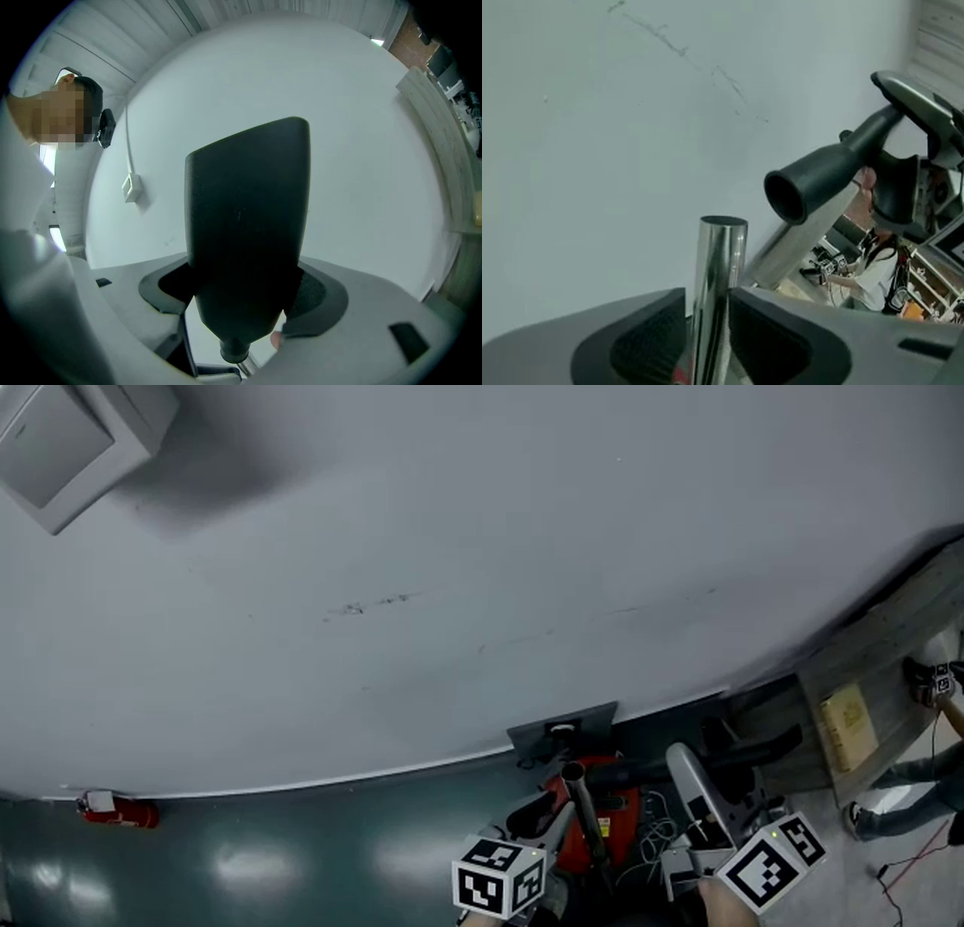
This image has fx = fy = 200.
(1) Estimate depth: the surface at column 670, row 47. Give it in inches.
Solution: About 6.9 inches from the camera.
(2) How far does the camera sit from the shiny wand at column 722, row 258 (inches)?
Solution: I'd estimate 4.3 inches.
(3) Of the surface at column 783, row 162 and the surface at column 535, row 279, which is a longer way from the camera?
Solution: The surface at column 783, row 162 is farther.
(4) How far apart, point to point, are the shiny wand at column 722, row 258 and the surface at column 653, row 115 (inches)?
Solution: That's roughly 7.2 inches.
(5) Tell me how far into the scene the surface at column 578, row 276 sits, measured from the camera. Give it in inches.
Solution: Its depth is about 10.4 inches.
